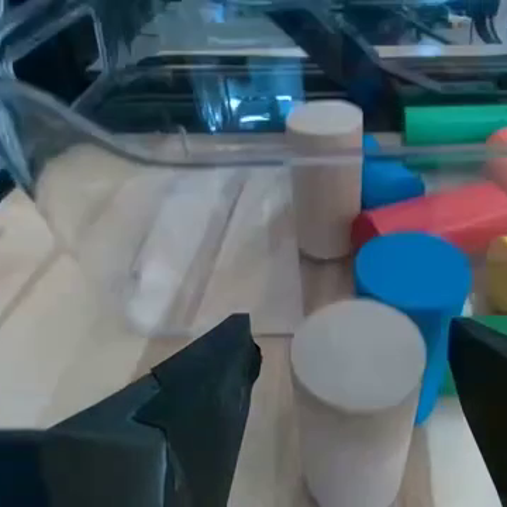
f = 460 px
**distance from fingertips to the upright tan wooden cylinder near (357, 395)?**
It measures 1.8 cm.

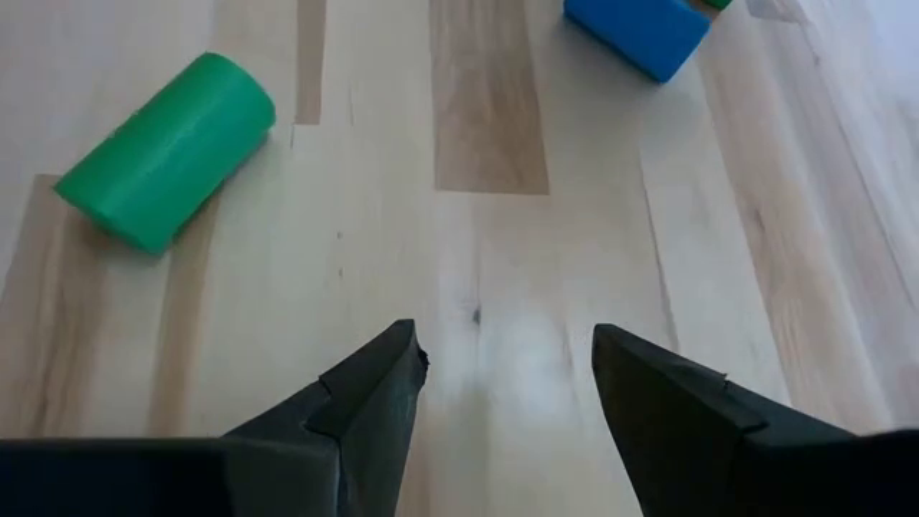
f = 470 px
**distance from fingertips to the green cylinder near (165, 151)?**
It measures 11.3 cm.

